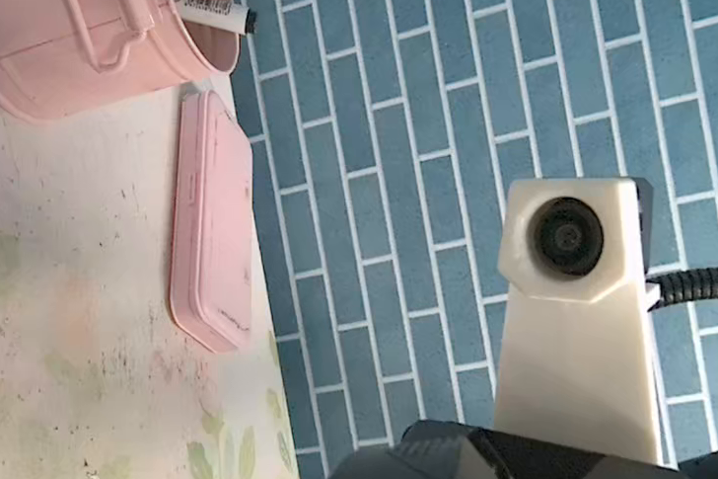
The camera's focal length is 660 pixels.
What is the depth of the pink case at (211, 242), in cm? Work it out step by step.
True size ≈ 19.6 cm
Edges: (209, 348), (215, 94)
Size in pixels = √((215 - 209)² + (348 - 94)²) = 254 px
Distance from the camera = focal length · true size / size in pixels = 660 · 19.6 / 254 = 50.9 cm
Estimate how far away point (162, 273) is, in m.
0.479
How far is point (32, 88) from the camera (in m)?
0.338
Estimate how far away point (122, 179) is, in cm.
44.8
